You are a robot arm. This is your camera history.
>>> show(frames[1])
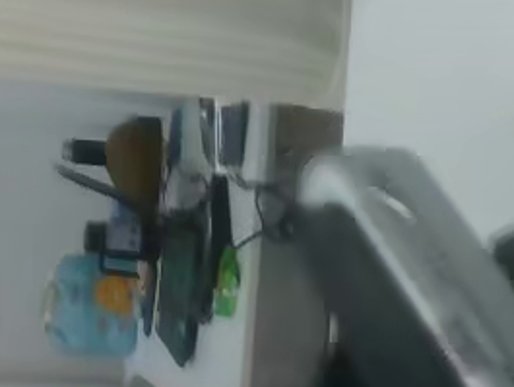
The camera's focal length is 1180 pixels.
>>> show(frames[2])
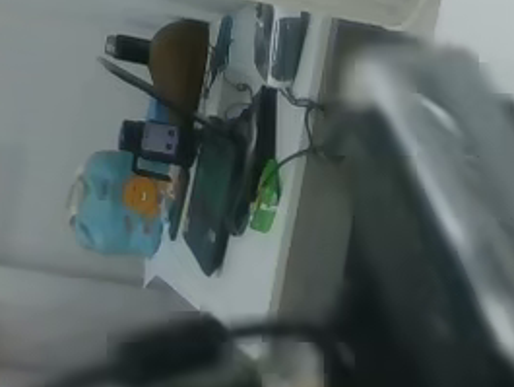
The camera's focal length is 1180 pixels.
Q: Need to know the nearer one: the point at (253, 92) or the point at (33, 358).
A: the point at (253, 92)
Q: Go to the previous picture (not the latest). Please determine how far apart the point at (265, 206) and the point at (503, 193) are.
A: 1.10 m
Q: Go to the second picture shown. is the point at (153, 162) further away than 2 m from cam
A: yes
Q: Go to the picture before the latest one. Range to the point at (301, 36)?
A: 1.07 m
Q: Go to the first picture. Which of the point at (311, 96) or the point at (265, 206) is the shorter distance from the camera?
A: the point at (311, 96)
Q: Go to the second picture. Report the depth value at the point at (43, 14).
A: 3.21 m
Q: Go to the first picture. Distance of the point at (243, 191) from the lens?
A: 1.82 m
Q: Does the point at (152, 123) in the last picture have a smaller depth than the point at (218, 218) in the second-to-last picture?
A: no
